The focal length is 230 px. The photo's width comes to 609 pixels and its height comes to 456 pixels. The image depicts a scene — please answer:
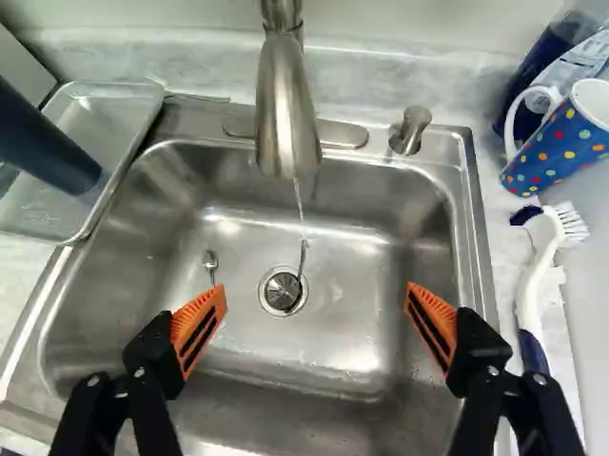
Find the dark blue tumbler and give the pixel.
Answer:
(42, 146)

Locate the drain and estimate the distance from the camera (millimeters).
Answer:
(284, 290), 505 millimeters

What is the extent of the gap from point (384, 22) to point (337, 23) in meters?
0.071

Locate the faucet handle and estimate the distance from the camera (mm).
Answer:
(412, 128), 349 mm

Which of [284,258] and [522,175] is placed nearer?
[522,175]

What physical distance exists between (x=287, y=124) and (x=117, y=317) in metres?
0.446

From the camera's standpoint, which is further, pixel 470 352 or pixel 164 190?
pixel 164 190

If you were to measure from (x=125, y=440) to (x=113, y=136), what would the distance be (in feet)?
1.550

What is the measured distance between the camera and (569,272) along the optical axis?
27.2 cm

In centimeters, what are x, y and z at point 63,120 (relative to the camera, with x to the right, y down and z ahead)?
(-49.4, -23.1, 43.4)

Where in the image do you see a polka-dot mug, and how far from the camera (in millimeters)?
[562,146], 259 millimeters

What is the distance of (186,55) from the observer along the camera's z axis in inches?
15.37

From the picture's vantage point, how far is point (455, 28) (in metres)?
0.323

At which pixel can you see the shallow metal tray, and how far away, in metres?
(109, 120), 0.428 metres

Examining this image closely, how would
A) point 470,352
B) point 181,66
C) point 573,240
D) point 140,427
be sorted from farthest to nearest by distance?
point 181,66, point 573,240, point 470,352, point 140,427

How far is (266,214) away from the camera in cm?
54.8

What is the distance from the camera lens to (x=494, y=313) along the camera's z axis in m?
0.284

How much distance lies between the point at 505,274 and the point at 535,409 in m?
0.273

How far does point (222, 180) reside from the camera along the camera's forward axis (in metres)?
0.484

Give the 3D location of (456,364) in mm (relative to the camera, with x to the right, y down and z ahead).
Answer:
(73, 65, 115)

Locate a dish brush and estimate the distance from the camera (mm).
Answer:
(539,270), 290 mm

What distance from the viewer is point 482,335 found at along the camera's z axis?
113 millimetres

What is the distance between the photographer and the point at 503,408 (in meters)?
0.105
